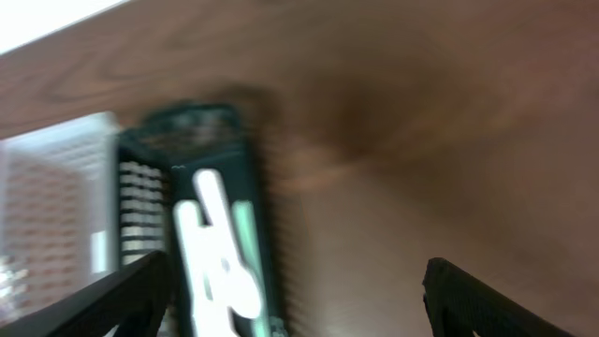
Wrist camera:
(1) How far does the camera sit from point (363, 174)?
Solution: 0.308 meters
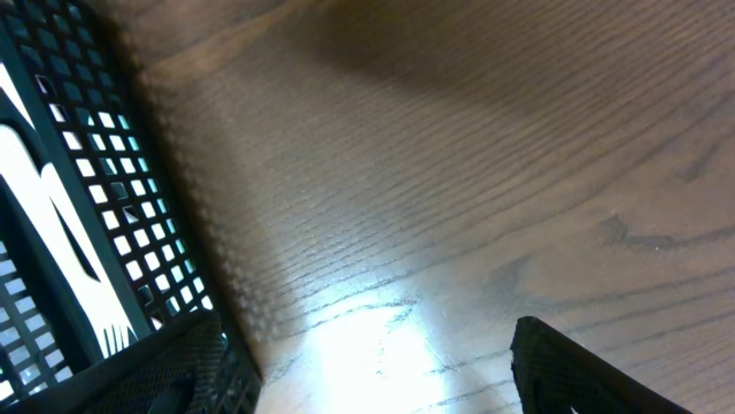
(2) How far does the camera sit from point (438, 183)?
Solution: 0.220 meters
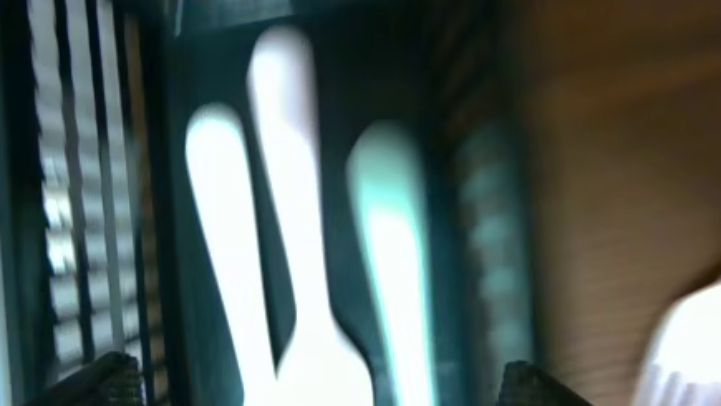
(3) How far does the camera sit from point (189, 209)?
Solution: 0.200 meters
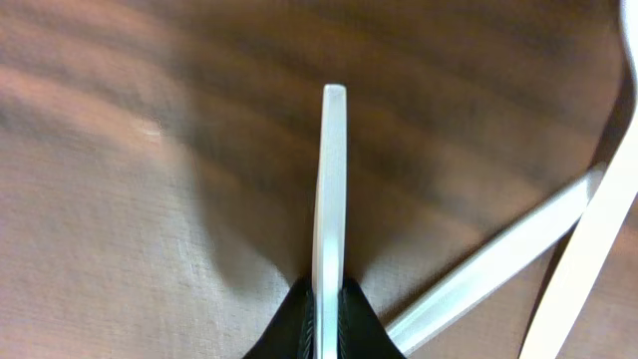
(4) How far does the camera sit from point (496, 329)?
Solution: 0.101 meters
